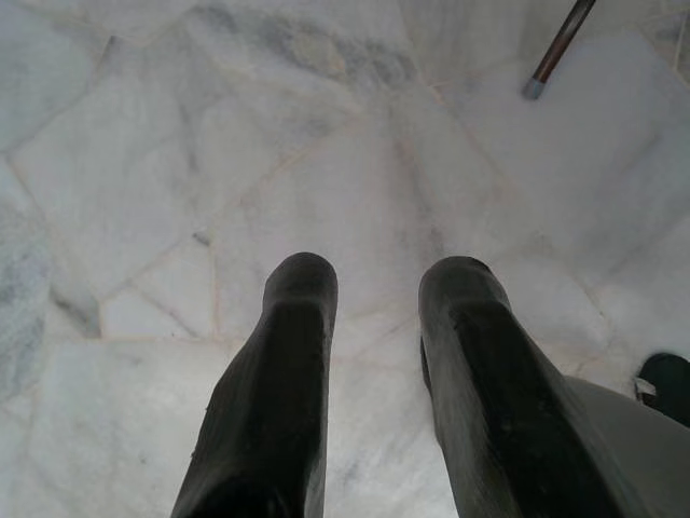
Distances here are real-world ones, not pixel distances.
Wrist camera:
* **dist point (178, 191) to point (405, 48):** 40.2 centimetres
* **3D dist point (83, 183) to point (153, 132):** 14.0 centimetres
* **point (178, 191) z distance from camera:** 66.4 centimetres
